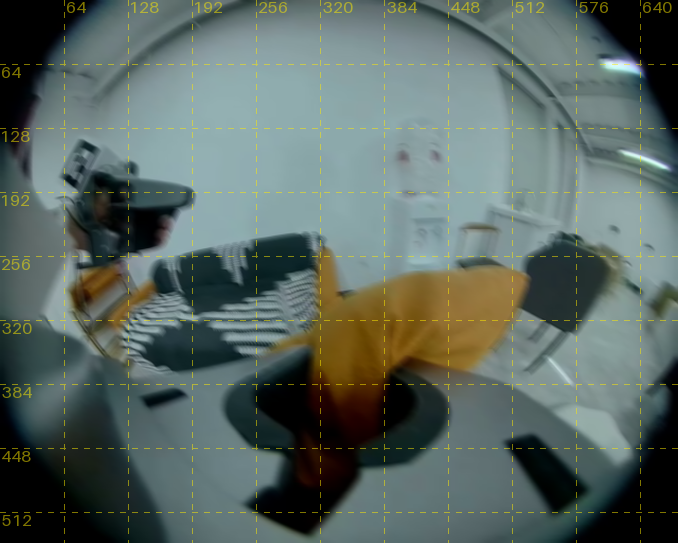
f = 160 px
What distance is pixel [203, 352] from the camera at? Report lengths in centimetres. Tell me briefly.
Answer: 58.5 centimeters from the camera.
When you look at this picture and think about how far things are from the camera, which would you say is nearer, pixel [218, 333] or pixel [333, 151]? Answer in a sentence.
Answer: Pixel [218, 333] is closest.
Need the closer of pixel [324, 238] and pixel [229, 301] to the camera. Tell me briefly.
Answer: Looks like pixel [229, 301].
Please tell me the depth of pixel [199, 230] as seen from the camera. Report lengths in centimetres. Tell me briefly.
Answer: Maybe 96.5 centimeters.
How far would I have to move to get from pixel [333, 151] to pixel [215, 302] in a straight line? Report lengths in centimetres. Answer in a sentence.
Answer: It's about 119.2 centimeters.
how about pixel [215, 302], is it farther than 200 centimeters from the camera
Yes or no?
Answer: no
